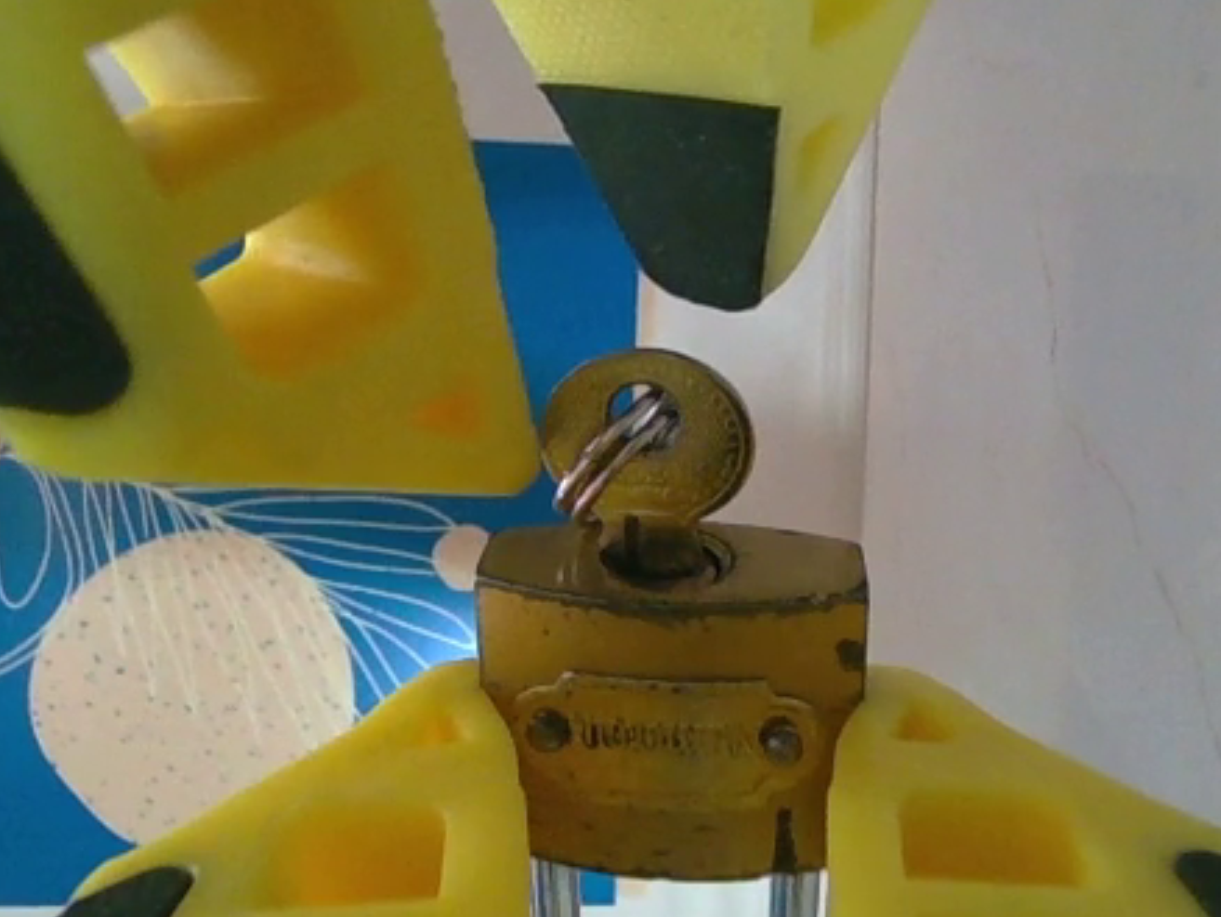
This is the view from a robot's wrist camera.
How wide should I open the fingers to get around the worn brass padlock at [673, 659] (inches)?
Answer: 1.1 in
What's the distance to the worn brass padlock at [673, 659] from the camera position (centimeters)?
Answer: 7.7 cm
